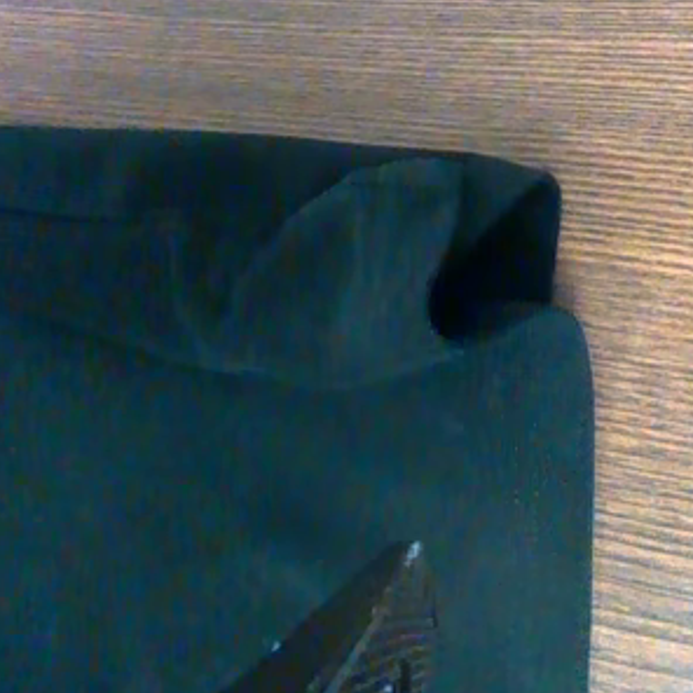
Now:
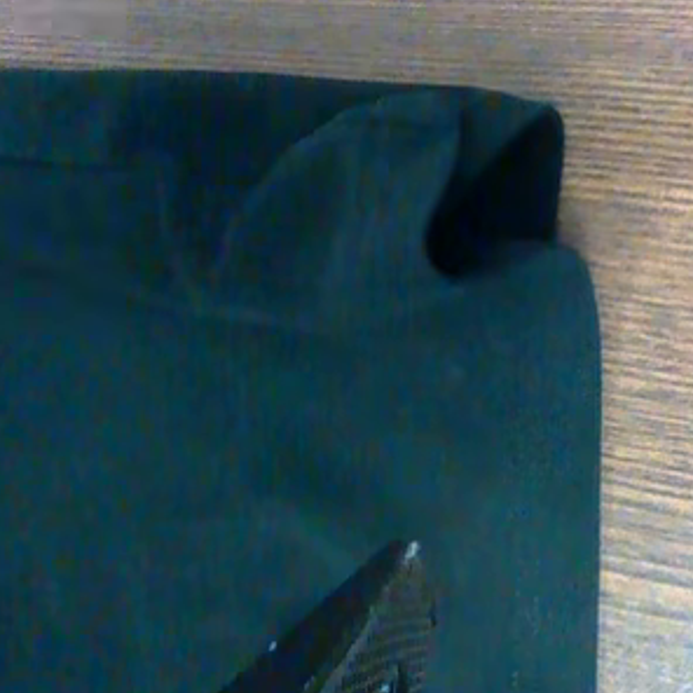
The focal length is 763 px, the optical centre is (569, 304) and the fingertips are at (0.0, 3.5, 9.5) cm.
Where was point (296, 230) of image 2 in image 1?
[300, 288]
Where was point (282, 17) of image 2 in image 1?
[290, 81]
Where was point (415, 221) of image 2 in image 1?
[418, 281]
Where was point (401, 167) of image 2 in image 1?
[405, 229]
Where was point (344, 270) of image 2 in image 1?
[349, 328]
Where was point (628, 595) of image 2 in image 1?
[619, 650]
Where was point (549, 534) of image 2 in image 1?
[542, 589]
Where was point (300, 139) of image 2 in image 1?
[310, 199]
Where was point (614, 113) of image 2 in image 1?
[609, 180]
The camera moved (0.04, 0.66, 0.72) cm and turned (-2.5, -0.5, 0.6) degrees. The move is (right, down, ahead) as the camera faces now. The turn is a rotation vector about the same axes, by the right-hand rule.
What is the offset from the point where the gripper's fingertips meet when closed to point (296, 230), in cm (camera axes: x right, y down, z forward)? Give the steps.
In image 1: (300, 288)
Lens distortion: small
With the camera's turn undone = (300, 288) rotated by (2.5, 0.5, -0.6) degrees = (307, 258)
Shift in y = 258 - 230 = 28 px
Pixels from centre = 258 - 304 = -46 px
Depth = (focal length * move down - pixels from centre * move ahead) / shift = (763 * 0.66 - (-46) * 0.72) / 28 = (503.58 - (-33.12)) / 28 = 536.7 / 28 = 19.2 cm
Right of the camera = (x - centre x) * depth / focal length = (296 - 569) * 19.2 / 763 = -6.9 cm
Down from the camera = (y - centre y) * depth / focal length = (230 - 304) * 19.2 / 763 = -1.9 cm
From the fingertips = (right, down, depth) - fingertips = (-6.9, -1.9, 19.2) - (0.0, 3.5, 9.5) = (-6.9, -5.4, 9.7) cm
Is that point where the fingertips would close? no
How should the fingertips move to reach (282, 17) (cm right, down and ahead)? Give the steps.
In image 1: (290, 81)
Lens distortion: small
With the camera's turn undone = (290, 81) rotated by (2.5, 0.5, -0.6) degrees = (291, 48)
Shift in y = 48 - 17 = 31 px
Pixels from centre = 48 - 304 = -256 px
Depth = (focal length * move down - pixels from centre * move ahead) / shift = (763 * 0.66 - (-256) * 0.72) / 31 = (503.58 - (-184.32)) / 31 = 687.9 / 31 = 22.2 cm
Right of the camera = (x - centre x) * depth / focal length = (282 - 569) * 22.2 / 763 = -8.4 cm
Down from the camera = (y - centre y) * depth / focal length = (17 - 304) * 22.2 / 763 = -8.4 cm
From the fingertips = (right, down, depth) - fingertips = (-8.4, -8.4, 22.2) - (0.0, 3.5, 9.5) = (-8.4, -11.9, 12.7) cm
Is that point where the fingertips would close? no
